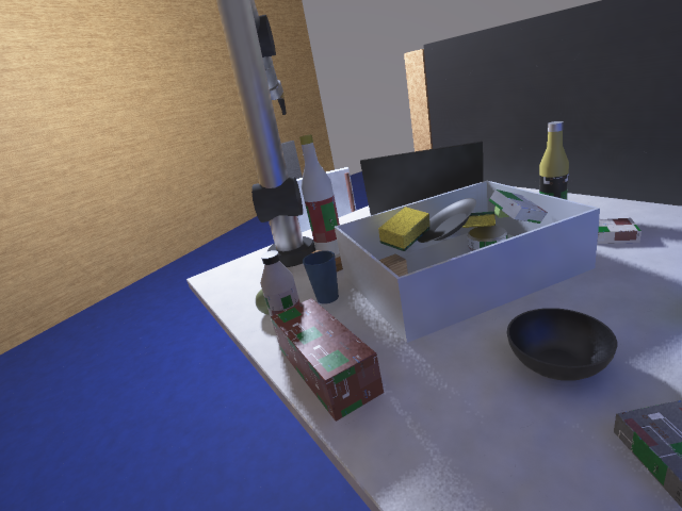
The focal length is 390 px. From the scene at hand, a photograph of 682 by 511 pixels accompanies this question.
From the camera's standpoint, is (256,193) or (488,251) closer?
(488,251)

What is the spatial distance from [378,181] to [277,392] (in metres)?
0.66

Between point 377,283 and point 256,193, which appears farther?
point 256,193

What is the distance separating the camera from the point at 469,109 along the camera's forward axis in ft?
4.17

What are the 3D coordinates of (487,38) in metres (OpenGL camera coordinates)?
(0.422, 0.624, -1.133)

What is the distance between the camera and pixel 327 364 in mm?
522

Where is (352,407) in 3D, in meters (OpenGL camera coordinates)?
(0.015, -0.205, -0.531)

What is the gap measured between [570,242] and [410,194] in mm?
475

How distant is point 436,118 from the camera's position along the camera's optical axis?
1.40m

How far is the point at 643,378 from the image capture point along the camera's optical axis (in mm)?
495

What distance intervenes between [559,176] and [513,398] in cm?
60.6

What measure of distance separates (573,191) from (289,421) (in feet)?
4.80

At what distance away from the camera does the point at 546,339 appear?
22.74 inches

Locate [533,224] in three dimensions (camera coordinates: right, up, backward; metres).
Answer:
(0.414, 0.068, -0.848)

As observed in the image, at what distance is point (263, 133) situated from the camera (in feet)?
3.03

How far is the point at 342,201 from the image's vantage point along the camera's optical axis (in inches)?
99.05

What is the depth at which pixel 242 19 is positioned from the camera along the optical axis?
0.87 metres

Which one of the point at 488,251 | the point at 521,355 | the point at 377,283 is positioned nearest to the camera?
the point at 521,355

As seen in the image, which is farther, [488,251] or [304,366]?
[488,251]

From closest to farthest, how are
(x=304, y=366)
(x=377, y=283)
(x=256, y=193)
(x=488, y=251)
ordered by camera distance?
(x=304, y=366) < (x=488, y=251) < (x=377, y=283) < (x=256, y=193)

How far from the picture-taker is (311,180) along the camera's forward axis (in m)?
0.94

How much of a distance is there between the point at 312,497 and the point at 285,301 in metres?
1.10

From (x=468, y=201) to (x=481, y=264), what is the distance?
212mm
